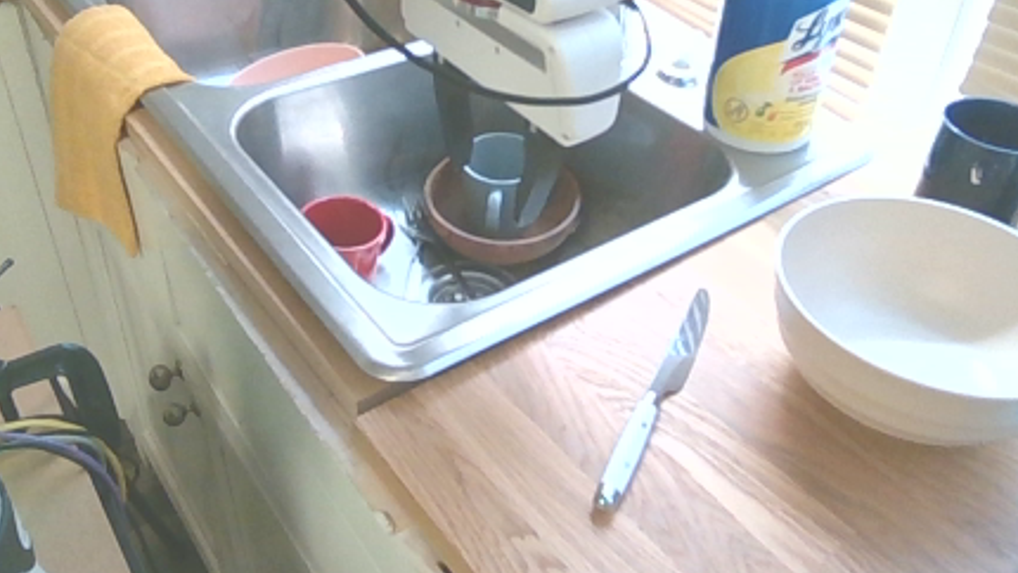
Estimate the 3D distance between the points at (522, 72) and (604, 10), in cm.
6.5
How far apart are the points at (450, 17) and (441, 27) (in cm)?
1.6
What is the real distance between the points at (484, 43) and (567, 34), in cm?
9.1
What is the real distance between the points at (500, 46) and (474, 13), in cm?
3.4
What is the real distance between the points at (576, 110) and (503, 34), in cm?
7.9
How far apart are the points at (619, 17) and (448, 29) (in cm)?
13.8
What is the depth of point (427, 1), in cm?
65.4
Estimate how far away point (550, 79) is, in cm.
55.8
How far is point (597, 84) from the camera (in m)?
0.544
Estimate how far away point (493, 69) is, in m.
0.609
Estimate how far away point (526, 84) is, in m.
0.581
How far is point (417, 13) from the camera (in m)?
0.671
